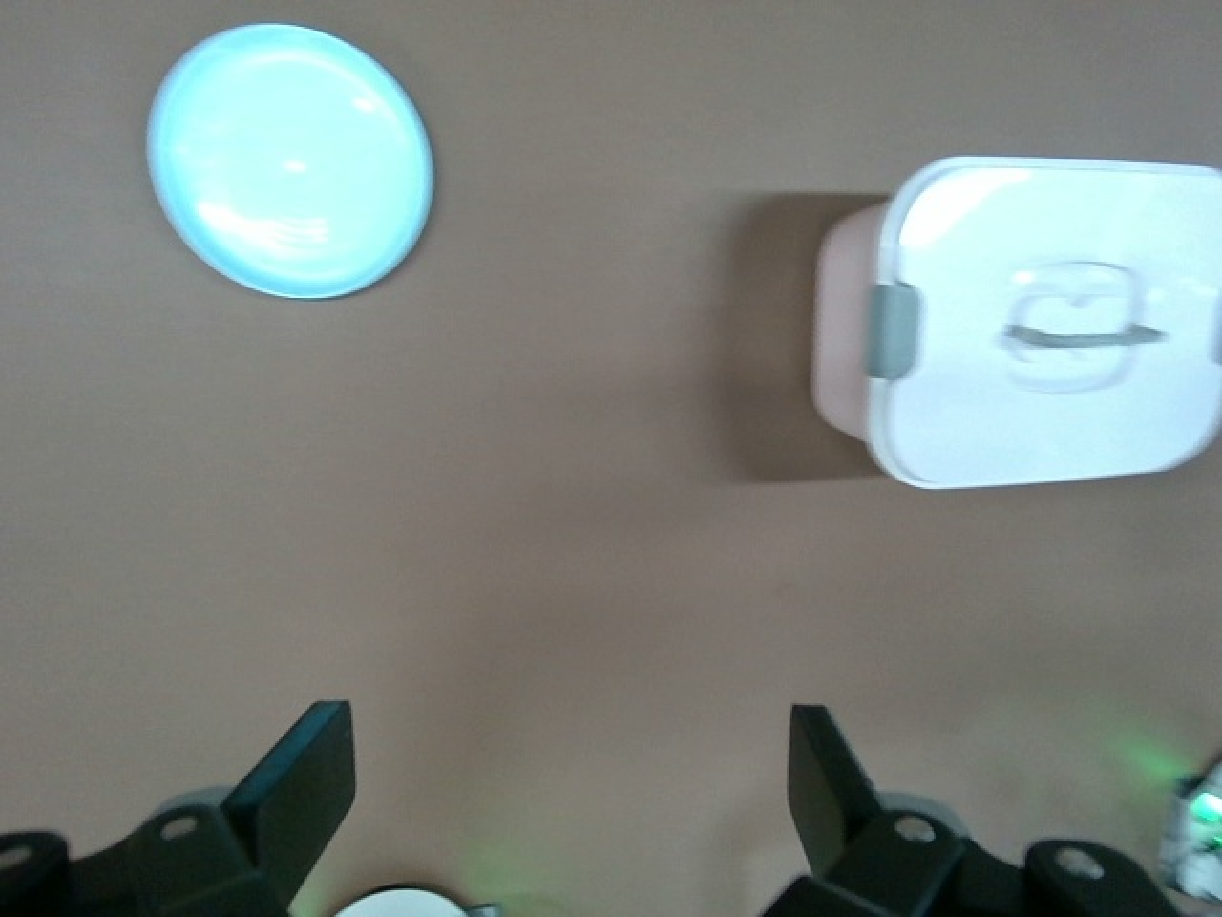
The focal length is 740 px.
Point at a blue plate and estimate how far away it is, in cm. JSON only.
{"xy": [291, 157], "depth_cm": 54.0}
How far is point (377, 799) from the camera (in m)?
0.669
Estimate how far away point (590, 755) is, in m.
0.713
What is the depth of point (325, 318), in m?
0.573
